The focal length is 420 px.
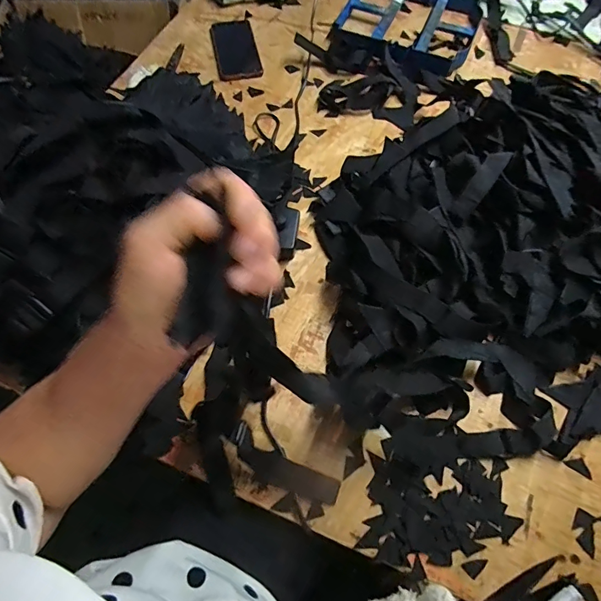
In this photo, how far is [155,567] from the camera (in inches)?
15.08

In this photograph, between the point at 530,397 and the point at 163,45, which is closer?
the point at 530,397

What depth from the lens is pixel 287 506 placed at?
0.448 m

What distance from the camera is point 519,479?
464 millimetres

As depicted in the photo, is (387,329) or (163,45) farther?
(163,45)

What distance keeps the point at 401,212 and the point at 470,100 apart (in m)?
0.280

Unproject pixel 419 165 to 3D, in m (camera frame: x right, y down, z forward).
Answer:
(0.159, -0.181, 0.561)

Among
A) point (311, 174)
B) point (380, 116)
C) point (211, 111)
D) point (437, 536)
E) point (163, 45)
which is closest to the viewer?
point (437, 536)

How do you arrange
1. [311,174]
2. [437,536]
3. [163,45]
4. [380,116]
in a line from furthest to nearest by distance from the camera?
[163,45] > [380,116] > [311,174] > [437,536]

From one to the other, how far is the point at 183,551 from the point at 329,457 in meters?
0.173

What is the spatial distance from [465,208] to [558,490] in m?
0.335

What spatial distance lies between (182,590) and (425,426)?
29.3 cm

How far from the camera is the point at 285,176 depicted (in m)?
0.574

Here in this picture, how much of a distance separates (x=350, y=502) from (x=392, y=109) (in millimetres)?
627

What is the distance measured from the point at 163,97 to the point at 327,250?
28.8 centimetres

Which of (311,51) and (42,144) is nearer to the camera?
(42,144)

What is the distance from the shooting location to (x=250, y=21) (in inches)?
33.32

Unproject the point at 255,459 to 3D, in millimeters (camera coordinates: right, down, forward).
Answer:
(-50, 176, 464)

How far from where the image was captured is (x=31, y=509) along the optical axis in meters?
0.283

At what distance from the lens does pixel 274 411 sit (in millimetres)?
488

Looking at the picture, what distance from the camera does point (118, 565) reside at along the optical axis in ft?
1.259

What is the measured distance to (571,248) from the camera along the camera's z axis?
0.499 meters

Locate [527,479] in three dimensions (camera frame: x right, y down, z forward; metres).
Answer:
(0.252, 0.198, 0.464)
